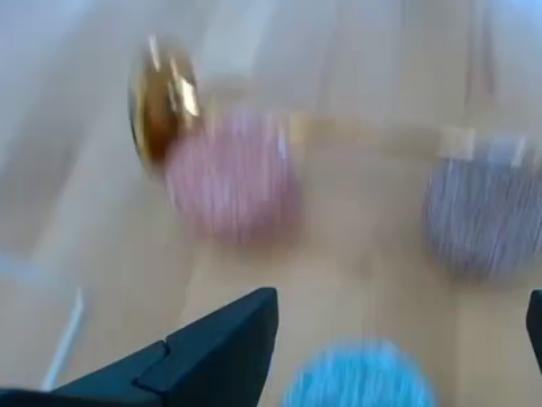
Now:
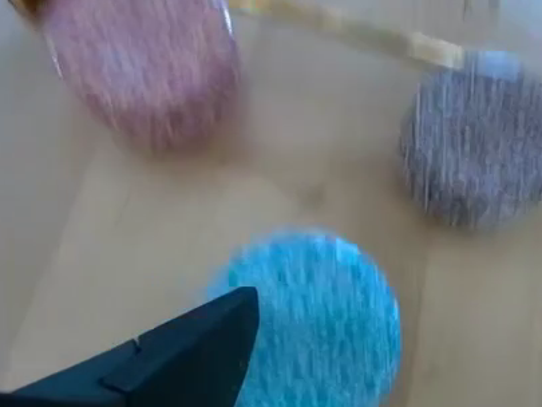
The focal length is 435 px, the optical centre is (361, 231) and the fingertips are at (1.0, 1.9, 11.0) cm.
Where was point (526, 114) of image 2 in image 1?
[516, 186]
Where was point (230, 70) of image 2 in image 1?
[286, 185]
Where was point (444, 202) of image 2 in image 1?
[459, 265]
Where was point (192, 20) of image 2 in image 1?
[259, 154]
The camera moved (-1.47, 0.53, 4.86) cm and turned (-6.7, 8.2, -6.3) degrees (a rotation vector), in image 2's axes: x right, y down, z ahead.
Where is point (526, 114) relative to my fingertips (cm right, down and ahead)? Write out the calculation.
In image 1: (516, 186)
Lens distortion: small
Without the rotation = (516, 186) rotated by (6.7, -8.2, 6.3) degrees = (457, 150)
Parallax in x = 457 - 526 = -69 px
Pixels from centre = 457 - 361 = 96 px
Depth = (focal length * move right - pixels from centre * move ahead) / parallax = (435 * (-1.47) - 96 * 4.86) / (-69) = (-639.45 - 466.56) / (-69) = -1106.01 / (-69) = 16.0 cm
Right of the camera = (x - centre x) * depth / focal length = (526 - 361) * 16.0 / 435 = 6.1 cm
Down from the camera = (y - centre y) * depth / focal length = (114 - 231) * 16.0 / 435 = -4.3 cm
From the fingertips = (right, down, depth) - fingertips = (6.1, -4.3, 16.0) - (1.0, 1.9, 11.0) = (5.1, -6.2, 5.0) cm
Between the fingers? no
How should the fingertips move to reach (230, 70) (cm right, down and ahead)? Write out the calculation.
In image 1: (286, 185)
Lens distortion: small
Without the rotation = (286, 185) rotated by (6.7, -8.2, 6.3) degrees = (226, 118)
Parallax in y = 118 - 70 = 48 px
Pixels from centre = 118 - 231 = -113 px
Depth = (focal length * move down - pixels from centre * move ahead) / parallax = (435 * 0.53 - (-113) * 4.86) / 48 = (230.55 - (-549.18)) / 48 = 779.73 / 48 = 16.2 cm
Right of the camera = (x - centre x) * depth / focal length = (230 - 361) * 16.2 / 435 = -4.9 cm
Down from the camera = (y - centre y) * depth / focal length = (70 - 231) * 16.2 / 435 = -6.0 cm
From the fingertips = (right, down, depth) - fingertips = (-4.9, -6.0, 16.2) - (1.0, 1.9, 11.0) = (-5.9, -7.9, 5.2) cm
Between the fingers? no
